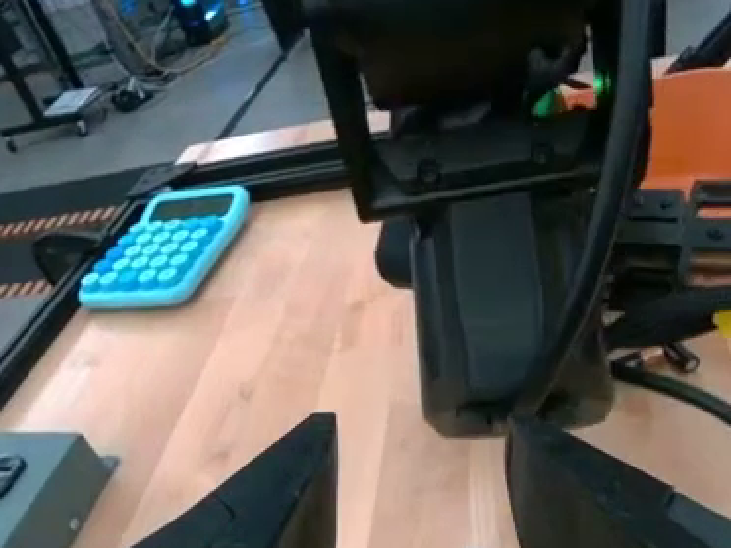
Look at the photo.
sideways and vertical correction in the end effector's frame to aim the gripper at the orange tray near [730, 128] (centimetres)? 22.2 cm to the right; 3.7 cm up
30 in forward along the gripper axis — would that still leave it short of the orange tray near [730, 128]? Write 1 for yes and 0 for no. 0
